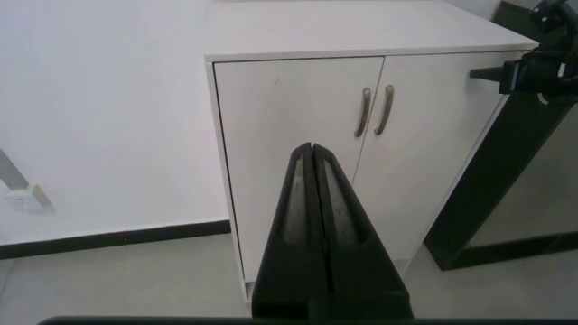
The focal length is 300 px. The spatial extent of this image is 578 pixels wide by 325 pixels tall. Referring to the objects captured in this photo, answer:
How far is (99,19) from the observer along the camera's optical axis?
2.102ft

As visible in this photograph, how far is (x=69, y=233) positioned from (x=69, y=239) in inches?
0.98

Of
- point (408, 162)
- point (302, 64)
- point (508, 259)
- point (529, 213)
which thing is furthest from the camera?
point (508, 259)

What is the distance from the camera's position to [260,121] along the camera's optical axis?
500mm

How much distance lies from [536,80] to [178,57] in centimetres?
70.4

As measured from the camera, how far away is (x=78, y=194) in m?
0.94

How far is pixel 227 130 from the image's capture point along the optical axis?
0.50 m

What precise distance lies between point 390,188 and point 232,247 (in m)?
0.68

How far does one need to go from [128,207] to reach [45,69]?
492 millimetres

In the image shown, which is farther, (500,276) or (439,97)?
(500,276)

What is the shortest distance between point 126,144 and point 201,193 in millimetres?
290

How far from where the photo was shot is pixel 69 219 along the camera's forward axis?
3.314ft

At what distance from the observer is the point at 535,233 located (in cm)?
104.8

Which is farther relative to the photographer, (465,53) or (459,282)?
(459,282)

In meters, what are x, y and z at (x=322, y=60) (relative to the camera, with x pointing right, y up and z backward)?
(0.055, 0.161, -0.451)

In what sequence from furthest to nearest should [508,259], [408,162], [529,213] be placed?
1. [508,259]
2. [529,213]
3. [408,162]

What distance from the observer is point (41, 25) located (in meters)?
0.63

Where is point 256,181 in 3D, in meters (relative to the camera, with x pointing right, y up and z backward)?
(-0.062, -0.032, -0.591)

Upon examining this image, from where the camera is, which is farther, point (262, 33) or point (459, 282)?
point (459, 282)

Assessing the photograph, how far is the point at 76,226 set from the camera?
1.03 meters

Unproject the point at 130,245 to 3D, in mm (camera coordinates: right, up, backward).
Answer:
(-600, -303, -1130)

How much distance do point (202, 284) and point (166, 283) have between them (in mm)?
128

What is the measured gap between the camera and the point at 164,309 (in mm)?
977
